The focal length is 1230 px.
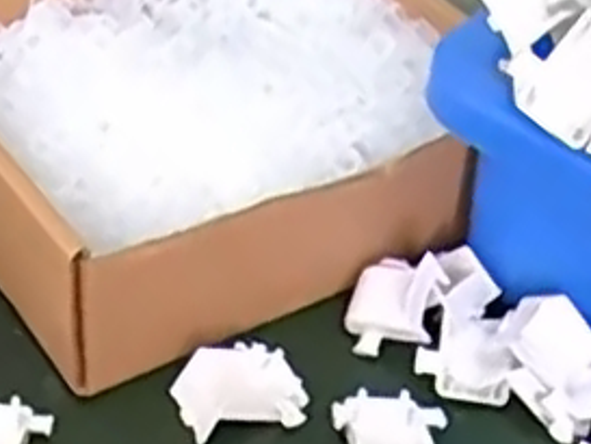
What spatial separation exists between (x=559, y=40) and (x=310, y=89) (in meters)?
0.093

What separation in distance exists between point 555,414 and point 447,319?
4.2 centimetres

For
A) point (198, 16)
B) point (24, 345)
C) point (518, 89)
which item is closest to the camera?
point (518, 89)

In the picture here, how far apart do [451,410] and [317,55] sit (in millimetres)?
126

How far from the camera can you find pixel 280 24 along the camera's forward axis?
417mm

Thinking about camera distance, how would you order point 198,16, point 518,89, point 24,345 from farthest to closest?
point 198,16
point 24,345
point 518,89

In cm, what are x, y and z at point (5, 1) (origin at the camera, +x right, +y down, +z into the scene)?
(-9.5, -7.2, 39.9)

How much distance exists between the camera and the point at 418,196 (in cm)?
36.7

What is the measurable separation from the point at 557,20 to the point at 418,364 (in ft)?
0.334

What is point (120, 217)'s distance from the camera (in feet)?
1.109

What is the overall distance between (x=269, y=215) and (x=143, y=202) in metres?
0.036

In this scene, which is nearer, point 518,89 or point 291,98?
point 518,89

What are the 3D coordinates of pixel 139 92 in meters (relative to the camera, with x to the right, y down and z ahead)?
(-0.048, -0.040, 0.376)

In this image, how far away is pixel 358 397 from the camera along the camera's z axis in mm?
337

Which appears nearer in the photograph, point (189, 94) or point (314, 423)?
point (314, 423)

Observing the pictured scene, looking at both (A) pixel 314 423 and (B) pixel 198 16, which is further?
(B) pixel 198 16

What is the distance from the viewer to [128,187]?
346 mm

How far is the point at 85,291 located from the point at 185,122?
0.242 feet

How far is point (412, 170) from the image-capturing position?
35.8 centimetres

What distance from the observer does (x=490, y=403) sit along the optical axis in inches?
13.64

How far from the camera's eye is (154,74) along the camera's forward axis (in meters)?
0.383

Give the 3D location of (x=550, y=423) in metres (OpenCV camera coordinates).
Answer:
(0.069, 0.054, 0.335)

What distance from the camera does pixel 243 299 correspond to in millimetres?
356
